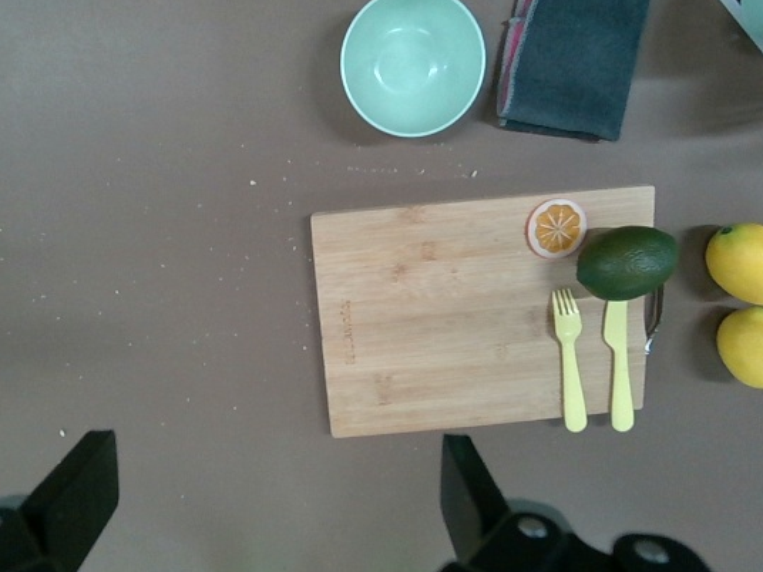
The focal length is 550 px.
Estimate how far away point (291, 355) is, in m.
0.569
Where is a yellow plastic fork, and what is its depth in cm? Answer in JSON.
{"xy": [568, 323], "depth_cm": 53.8}
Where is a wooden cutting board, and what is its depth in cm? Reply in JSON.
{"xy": [439, 340], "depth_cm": 55.2}
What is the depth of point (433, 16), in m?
0.470
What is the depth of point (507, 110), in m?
0.494
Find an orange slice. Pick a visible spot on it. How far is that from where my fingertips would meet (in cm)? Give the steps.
Where the fingertips would meet: at (284, 447), depth ~ 16.4 cm
Orange slice: at (555, 226), depth ~ 52.4 cm
Forward = object depth - fingertip depth = 52.4 - 16.4 = 36.0 cm
Right of the fingertips ~ 23.5 cm
Down from the fingertips ~ -7.9 cm
Distance = sqrt(forward**2 + right**2 + down**2) = sqrt(36.0**2 + 23.5**2 + (-7.9)**2) = 43.7 cm
